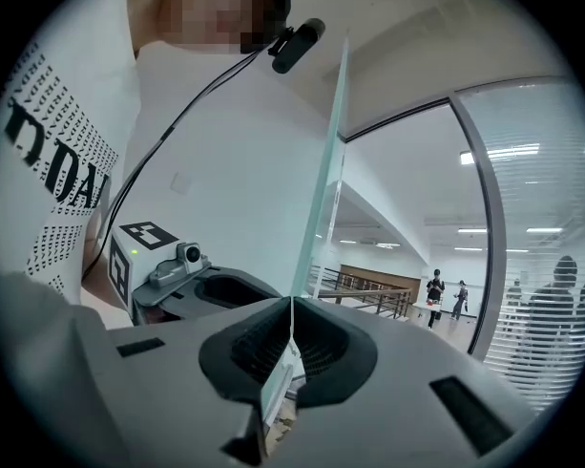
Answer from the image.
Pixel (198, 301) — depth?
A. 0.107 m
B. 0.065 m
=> A. 0.107 m
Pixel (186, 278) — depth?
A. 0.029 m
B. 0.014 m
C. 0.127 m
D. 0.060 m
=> C. 0.127 m
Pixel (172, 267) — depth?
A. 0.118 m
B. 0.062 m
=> A. 0.118 m
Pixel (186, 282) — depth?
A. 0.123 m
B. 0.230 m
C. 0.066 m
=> A. 0.123 m
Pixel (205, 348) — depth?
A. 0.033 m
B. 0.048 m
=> B. 0.048 m
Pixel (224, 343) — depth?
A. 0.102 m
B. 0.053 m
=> B. 0.053 m
